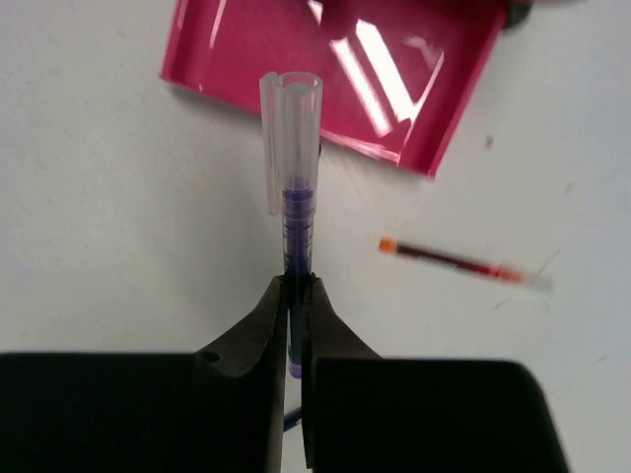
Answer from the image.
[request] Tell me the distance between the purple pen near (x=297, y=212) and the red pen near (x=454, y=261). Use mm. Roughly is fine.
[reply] 202 mm.
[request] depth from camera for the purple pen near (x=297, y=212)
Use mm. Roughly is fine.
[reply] 125 mm.
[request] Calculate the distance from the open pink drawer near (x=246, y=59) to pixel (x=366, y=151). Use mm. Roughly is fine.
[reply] 95 mm.
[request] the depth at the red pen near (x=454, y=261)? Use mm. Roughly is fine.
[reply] 292 mm.
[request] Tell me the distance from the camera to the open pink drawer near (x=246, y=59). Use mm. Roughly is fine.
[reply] 242 mm.
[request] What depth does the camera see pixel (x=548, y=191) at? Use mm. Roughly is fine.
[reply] 286 mm.
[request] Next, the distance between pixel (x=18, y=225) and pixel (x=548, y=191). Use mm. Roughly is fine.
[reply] 384 mm.
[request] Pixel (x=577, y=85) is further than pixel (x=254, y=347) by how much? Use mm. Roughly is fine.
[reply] 187 mm.
